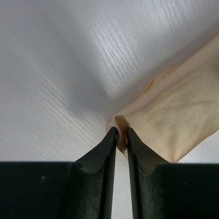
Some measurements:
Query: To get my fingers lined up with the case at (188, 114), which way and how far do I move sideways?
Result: Right 60 millimeters.
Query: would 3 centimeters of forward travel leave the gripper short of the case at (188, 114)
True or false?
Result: False.
